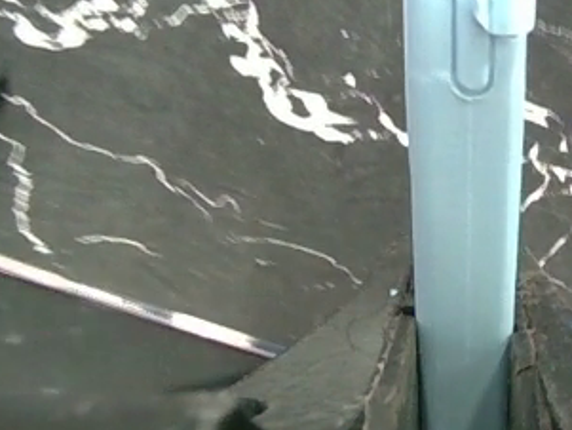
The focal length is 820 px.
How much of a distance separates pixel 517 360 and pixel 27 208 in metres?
0.14

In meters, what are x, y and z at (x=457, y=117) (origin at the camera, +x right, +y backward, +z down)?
(0.016, -0.077, -0.009)

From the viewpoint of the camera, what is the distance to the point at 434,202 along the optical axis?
0.08 m

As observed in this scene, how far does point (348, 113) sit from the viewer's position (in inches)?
9.88

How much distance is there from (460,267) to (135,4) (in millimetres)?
195

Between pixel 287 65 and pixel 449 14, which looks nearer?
pixel 449 14

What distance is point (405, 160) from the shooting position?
0.24 metres

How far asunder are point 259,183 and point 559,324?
0.449 ft

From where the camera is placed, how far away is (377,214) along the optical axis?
0.751 feet

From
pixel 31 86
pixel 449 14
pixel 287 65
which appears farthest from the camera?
pixel 287 65

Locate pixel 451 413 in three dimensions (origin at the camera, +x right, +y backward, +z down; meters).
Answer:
(0.019, -0.095, 0.023)

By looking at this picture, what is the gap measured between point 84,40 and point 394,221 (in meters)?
0.10

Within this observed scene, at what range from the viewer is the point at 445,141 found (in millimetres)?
79

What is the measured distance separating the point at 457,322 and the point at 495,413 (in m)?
0.01

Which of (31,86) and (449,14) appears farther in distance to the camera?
(31,86)

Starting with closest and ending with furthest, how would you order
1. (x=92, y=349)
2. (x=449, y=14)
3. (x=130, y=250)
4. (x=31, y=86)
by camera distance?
1. (x=449, y=14)
2. (x=92, y=349)
3. (x=130, y=250)
4. (x=31, y=86)

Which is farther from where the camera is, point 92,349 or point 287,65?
point 287,65

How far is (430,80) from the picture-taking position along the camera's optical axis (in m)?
0.08

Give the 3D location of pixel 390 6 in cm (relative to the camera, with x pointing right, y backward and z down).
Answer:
(3.7, -29.0, -7.4)

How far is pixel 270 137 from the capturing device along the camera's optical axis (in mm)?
237

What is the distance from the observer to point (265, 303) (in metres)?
0.20

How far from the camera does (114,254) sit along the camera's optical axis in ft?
0.67
